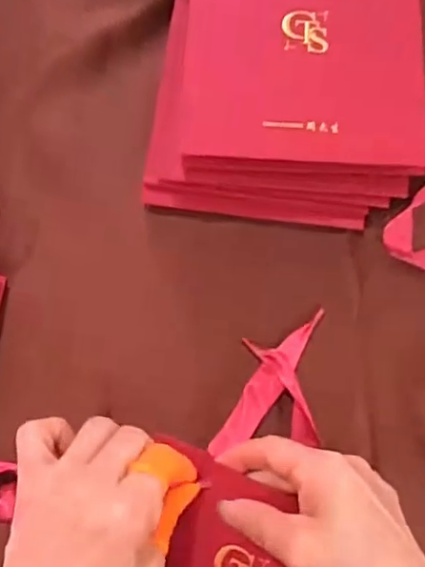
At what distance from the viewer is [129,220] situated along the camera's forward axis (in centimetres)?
38.7

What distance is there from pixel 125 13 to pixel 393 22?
0.579ft

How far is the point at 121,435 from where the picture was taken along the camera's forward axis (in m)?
0.287

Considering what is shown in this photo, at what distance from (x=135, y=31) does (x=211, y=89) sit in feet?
0.299

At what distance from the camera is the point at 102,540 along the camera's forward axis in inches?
9.55

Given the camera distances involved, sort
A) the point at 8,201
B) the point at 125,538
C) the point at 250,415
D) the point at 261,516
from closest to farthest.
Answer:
the point at 125,538 < the point at 261,516 < the point at 250,415 < the point at 8,201

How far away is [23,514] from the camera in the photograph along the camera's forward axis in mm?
270

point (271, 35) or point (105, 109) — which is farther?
point (105, 109)

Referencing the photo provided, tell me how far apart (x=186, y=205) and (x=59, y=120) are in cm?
10.5

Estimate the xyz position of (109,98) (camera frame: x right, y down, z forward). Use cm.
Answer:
(-6.8, -12.2, 39.8)

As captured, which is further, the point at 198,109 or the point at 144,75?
the point at 144,75

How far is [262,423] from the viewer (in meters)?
0.352

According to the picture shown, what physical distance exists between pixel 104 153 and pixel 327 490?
0.826 feet

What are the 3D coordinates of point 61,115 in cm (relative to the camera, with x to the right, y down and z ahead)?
(-9.9, -11.0, 39.4)

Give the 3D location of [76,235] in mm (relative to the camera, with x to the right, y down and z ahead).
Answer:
(-87, -30, 381)

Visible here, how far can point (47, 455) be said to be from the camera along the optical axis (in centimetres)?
28.4

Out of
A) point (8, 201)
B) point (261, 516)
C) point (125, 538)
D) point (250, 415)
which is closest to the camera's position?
point (125, 538)

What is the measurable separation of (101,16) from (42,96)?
0.070 meters

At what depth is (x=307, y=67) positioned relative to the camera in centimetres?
35.3

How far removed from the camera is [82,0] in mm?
413

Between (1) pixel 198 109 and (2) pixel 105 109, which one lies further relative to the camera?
(2) pixel 105 109

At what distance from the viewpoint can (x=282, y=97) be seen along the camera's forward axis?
0.353 m
